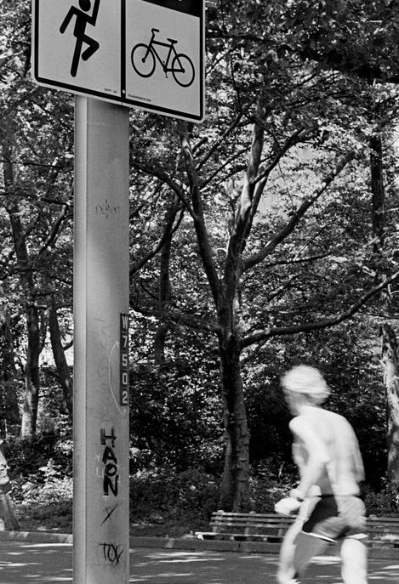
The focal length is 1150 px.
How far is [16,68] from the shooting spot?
66.4 ft

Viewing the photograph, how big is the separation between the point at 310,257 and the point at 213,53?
914 cm

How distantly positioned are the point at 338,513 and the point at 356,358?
2374cm

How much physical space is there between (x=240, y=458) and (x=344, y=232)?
5894mm

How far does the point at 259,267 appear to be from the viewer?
89.3ft

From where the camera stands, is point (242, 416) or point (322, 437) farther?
point (242, 416)

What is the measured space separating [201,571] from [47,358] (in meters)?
29.2

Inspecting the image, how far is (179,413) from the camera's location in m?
30.8

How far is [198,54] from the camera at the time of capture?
499 centimetres

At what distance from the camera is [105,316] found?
14.8 ft

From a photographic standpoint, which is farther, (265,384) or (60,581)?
(265,384)

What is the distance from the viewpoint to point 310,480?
7.30 m

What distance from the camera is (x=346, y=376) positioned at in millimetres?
30766

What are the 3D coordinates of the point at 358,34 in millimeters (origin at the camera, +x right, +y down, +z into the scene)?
(1854, -3004, 13477)

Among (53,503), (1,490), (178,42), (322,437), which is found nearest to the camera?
(178,42)

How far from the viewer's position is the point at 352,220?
26303 mm

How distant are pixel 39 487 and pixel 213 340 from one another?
587 centimetres

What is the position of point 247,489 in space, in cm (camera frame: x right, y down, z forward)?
(100, 413, 2399)

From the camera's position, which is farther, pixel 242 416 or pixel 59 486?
pixel 59 486

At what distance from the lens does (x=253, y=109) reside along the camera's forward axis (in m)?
22.4

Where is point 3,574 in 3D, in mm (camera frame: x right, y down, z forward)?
(-2654, 3832, 15497)

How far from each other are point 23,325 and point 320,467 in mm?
34761

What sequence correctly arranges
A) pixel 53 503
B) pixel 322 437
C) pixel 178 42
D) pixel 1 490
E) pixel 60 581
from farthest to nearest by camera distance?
pixel 53 503
pixel 1 490
pixel 60 581
pixel 322 437
pixel 178 42
